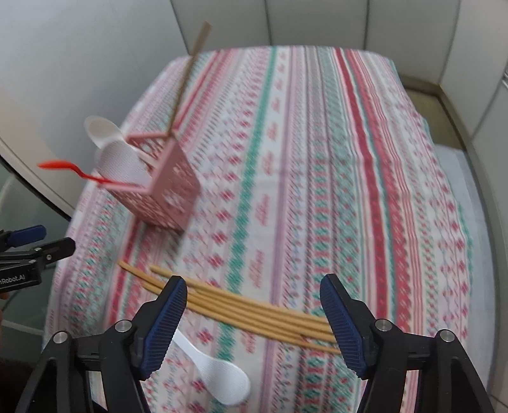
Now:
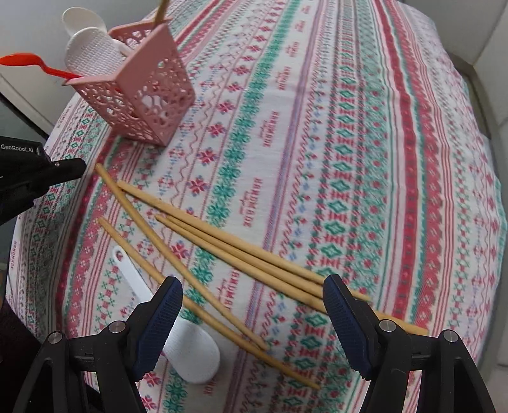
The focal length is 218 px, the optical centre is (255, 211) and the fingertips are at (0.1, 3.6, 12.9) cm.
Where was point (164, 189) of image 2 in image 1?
[190, 266]
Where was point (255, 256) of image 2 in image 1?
[265, 308]
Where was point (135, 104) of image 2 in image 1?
[162, 205]
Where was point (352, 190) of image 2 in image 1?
[330, 248]
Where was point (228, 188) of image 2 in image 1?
[239, 261]
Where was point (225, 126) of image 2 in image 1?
[229, 212]
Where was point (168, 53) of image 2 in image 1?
[180, 161]
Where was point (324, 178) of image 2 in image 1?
[308, 243]
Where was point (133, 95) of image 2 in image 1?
[159, 198]
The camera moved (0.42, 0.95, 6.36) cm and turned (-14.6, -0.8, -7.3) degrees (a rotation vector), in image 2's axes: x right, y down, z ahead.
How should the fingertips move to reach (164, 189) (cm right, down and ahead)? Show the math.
In image 1: (190, 266)
Lens distortion: too large to triangulate
Estimated depth ≈ 17.1 cm
Right of the camera ≈ -7.7 cm
Down from the camera ≈ -1.9 cm
From the fingertips = (right, down, depth) - fingertips = (-7.7, -1.9, 17.1) - (0.1, 3.6, 12.9) = (-7.8, -5.5, 4.2) cm
Between the fingers? no
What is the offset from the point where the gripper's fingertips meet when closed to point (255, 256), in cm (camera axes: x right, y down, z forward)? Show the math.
In image 1: (265, 308)
Lens distortion: small
Corrected for the turn = (265, 308) rotated by (14.6, 0.8, 7.3) degrees = (259, 248)
Shift in y = 248 - 256 = -8 px, too small to triangulate
Estimated depth ≈ 14.9 cm
Right of the camera = (x - centre x) · depth / focal length = (255 - 255) · 14.9 / 218 = 0.0 cm
Down from the camera = (y - centre y) · depth / focal length = (256 - 211) · 14.9 / 218 = 3.1 cm
From the fingertips = (right, down, depth) - fingertips = (0.0, 3.1, 14.9) - (0.1, 3.6, 12.9) = (-0.1, -0.5, 2.0) cm
Between the fingers? no
